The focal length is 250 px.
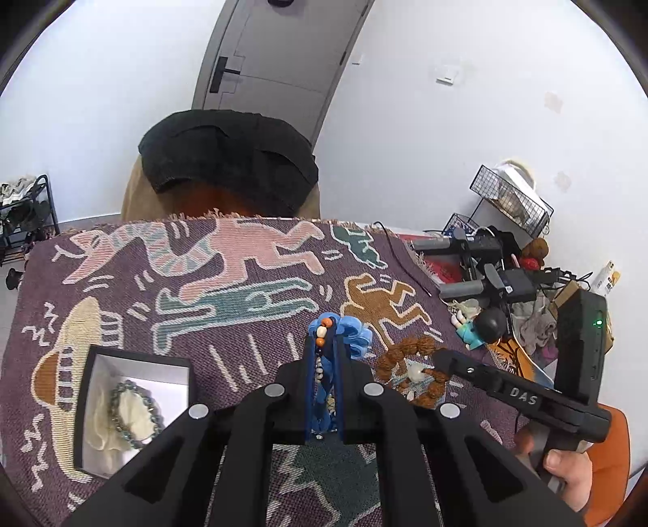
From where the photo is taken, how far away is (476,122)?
0.699 meters

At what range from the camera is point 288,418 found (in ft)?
0.231

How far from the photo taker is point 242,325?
0.293 m

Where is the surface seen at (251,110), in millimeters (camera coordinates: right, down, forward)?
(-458, -1053, 1264)

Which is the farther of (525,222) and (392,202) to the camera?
(392,202)

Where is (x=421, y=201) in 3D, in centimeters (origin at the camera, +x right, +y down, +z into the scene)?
(42.8, -33.6, 100.4)

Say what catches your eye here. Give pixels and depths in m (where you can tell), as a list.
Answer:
- chair (214,197): 0.549 m
- grey-green bead bracelet (134,410)
- purple figure-patterned cloth (243,284): 0.343 m
- blue braided bracelet (357,335)
- wire basket (510,199)

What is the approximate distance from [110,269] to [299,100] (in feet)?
5.257

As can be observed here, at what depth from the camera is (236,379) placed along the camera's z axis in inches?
9.43

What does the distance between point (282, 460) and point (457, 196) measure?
1005mm

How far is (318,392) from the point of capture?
12.4cm

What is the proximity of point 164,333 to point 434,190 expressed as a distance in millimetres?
1052

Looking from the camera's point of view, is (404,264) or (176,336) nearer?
(176,336)

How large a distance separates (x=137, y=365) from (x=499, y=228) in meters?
1.002

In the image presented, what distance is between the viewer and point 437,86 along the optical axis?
0.789m

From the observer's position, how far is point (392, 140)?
1083mm

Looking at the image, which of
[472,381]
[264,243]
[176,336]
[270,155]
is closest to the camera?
[472,381]

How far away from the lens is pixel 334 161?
4.878ft
